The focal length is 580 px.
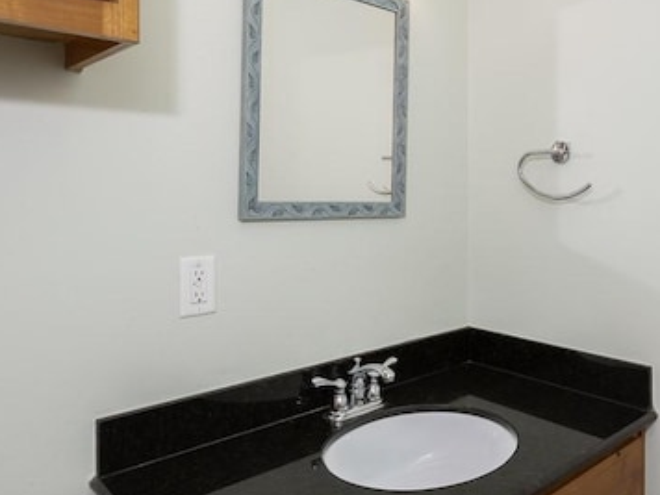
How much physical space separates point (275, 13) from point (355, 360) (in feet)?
2.98

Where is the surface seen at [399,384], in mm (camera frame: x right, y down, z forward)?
(209, 391, 1704)

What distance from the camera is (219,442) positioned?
1398 millimetres

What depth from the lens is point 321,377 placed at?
153cm

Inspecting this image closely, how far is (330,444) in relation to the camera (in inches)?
54.4

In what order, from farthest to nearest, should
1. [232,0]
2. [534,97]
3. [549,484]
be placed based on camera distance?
1. [534,97]
2. [232,0]
3. [549,484]

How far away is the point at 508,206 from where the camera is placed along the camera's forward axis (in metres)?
1.74

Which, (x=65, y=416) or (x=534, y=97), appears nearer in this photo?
(x=65, y=416)

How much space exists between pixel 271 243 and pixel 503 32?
973 millimetres

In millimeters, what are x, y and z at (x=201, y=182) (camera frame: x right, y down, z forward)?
(-273, -148, 1337)

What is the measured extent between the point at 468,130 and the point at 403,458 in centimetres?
101

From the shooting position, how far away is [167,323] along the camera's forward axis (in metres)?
1.32

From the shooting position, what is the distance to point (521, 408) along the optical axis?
4.88 ft

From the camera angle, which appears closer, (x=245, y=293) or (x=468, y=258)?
(x=245, y=293)

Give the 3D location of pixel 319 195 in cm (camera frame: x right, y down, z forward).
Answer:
(-2, -14, 151)

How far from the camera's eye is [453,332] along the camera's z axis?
1.85 m

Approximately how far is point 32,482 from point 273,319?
1.75ft

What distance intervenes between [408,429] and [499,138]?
90cm

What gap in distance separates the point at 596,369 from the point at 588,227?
15.5 inches

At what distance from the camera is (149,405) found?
4.33ft

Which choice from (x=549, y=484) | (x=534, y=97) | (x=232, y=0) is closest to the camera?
(x=549, y=484)

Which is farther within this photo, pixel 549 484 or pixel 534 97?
pixel 534 97

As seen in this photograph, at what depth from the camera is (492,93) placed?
1.75m
